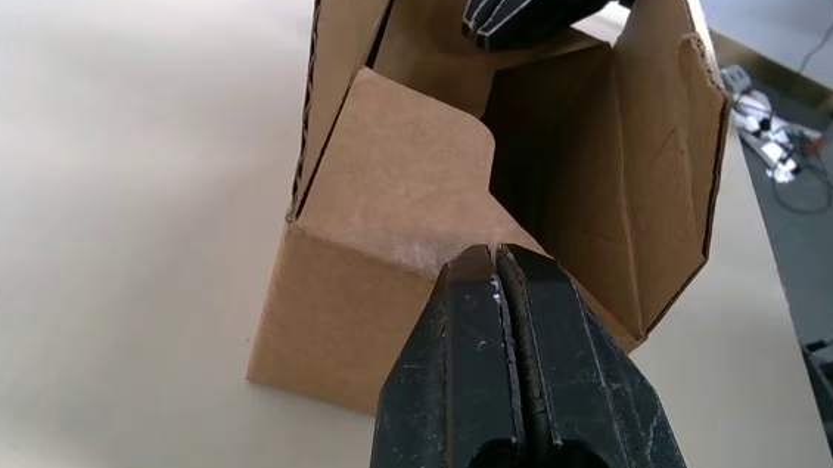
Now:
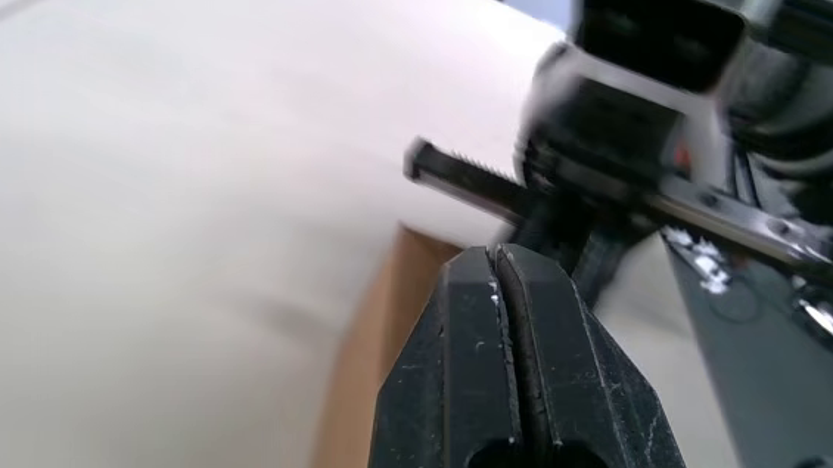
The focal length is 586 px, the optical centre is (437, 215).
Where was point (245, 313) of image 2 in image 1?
[256, 72]
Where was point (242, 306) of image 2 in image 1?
[253, 65]
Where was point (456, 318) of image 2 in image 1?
on the gripper
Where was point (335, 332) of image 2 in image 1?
hidden
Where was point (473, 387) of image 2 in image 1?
on the gripper
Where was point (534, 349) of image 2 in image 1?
on the gripper
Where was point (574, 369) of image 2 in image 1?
on the gripper
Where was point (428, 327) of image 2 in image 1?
on the gripper
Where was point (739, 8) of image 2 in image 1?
out of view
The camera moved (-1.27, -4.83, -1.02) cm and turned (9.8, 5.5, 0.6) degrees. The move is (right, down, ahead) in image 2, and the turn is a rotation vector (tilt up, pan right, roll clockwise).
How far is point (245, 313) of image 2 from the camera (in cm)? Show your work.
Match in image 1: (256, 72)
Lens distortion: small
Corrected for the turn = (256, 72) rotated by (-9.8, -5.5, -0.6) degrees = (197, 174)
Shift in y = 174 - 313 = -139 px
Pixels from centre = 174 - 215 = -41 px
Depth = (focal length * move down - pixels from centre * move ahead) / shift = (586 * (-4.83) - (-41) * (-1.02)) / (-139) = (-2830.38 - 41.82) / (-139) = -2872.2 / (-139) = 20.7 cm
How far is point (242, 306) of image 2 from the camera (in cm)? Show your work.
Match in image 1: (253, 65)
Lens distortion: small
Corrected for the turn = (253, 65) rotated by (-9.8, -5.5, -0.6) degrees = (194, 167)
Shift in y = 167 - 306 = -139 px
Pixels from centre = 167 - 215 = -48 px
Depth = (focal length * move down - pixels from centre * move ahead) / shift = (586 * (-4.83) - (-48) * (-1.02)) / (-139) = (-2830.38 - 48.96) / (-139) = -2879.34 / (-139) = 20.7 cm
